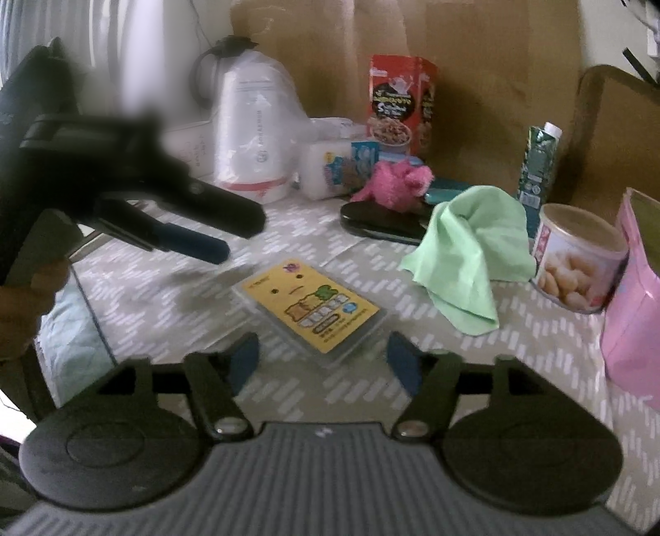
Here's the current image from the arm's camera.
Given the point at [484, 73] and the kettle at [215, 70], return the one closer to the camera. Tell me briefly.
The point at [484, 73], it seems.

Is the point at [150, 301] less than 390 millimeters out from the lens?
Yes.

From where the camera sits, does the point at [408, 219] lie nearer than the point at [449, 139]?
Yes.

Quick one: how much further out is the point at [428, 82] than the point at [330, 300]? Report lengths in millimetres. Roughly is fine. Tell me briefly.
204 millimeters, approximately.

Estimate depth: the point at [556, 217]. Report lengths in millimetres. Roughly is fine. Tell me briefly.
It's about 182 millimeters away.

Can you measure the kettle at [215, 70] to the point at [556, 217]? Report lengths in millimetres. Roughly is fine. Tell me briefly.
Just about 660 millimeters.

